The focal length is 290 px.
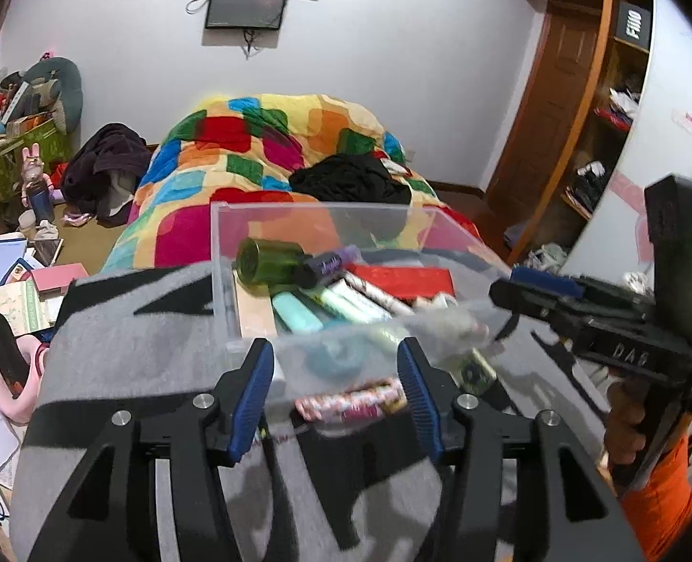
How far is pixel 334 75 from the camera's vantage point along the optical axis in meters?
1.42

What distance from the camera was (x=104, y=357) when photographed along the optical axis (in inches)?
6.47

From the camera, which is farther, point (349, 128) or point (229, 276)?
point (349, 128)

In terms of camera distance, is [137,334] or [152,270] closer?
[137,334]

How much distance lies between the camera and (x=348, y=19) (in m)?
1.16

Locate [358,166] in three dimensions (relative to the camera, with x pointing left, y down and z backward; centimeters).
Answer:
(-3.5, -31.6, -77.1)

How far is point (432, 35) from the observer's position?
4.346ft

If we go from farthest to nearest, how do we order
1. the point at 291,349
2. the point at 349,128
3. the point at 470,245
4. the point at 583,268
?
the point at 583,268, the point at 349,128, the point at 470,245, the point at 291,349

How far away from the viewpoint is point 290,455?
0.16 m

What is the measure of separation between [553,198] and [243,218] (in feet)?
5.02

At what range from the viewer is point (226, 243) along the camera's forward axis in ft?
0.85

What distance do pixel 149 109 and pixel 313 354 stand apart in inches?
70.01

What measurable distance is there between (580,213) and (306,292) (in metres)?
1.53

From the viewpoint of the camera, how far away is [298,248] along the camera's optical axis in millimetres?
266

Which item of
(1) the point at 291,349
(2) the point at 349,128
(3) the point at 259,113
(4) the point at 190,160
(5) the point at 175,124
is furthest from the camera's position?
(5) the point at 175,124

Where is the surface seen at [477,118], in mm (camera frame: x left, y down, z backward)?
(-1048, -1268, -1884)

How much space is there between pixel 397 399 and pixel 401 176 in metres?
0.79

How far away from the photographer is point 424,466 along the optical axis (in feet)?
0.54

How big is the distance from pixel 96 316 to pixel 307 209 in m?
0.23

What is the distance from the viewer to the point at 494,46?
4.678ft

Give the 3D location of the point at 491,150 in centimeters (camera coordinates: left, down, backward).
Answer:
(-128.7, -112.7, -215.8)

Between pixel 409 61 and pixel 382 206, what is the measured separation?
1.77 meters

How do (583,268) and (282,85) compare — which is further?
(282,85)
